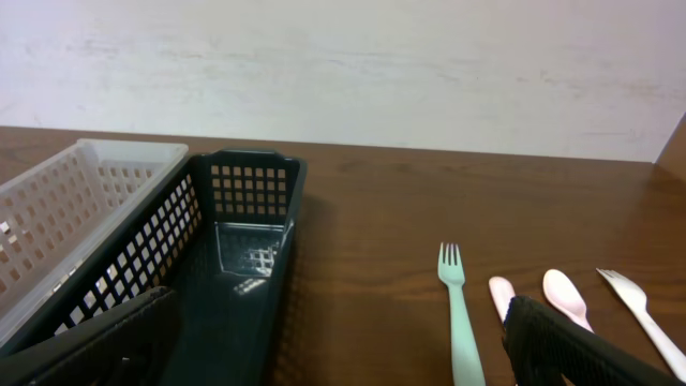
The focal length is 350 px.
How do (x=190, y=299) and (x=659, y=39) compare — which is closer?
(x=190, y=299)

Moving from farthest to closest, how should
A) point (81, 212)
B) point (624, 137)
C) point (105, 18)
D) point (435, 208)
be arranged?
point (624, 137)
point (105, 18)
point (435, 208)
point (81, 212)

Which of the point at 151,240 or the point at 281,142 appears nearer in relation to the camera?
the point at 151,240

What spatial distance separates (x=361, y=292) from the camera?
12.74 inches

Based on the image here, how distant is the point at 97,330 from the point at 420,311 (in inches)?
10.90

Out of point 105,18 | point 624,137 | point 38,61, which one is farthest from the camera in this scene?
point 624,137

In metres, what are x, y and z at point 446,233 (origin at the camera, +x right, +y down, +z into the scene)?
(0.125, 0.049, 0.407)

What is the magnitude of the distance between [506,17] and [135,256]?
565 mm

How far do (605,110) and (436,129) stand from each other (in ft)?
0.918

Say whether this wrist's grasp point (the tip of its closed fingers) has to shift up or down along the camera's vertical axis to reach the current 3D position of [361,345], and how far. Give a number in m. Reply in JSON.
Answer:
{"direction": "down", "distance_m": 0.087}

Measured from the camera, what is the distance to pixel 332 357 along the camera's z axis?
26.6cm

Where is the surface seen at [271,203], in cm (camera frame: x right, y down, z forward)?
(-7.5, 1.3, 38.5)

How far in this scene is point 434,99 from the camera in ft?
1.884

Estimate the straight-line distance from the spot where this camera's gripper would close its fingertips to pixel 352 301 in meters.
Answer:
0.228

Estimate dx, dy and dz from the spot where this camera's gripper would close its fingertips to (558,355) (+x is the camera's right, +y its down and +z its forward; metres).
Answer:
(0.047, 0.000, -0.021)

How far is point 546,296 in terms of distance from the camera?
0.325m

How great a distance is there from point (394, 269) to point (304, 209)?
0.469ft

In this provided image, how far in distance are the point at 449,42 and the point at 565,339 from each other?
0.540 m

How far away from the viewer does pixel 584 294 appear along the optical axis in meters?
0.332

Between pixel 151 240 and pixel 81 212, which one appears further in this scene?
pixel 81 212

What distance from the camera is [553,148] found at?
615 millimetres

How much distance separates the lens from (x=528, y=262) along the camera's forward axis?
0.368m

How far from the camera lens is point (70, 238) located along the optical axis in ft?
1.146

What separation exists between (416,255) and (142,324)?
319 mm

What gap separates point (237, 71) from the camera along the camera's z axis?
1.801ft

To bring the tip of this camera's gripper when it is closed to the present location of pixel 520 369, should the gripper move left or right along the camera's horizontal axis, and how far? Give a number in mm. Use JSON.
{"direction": "right", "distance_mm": 47}

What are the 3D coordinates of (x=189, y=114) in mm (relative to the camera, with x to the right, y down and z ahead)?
(-255, -131, 586)
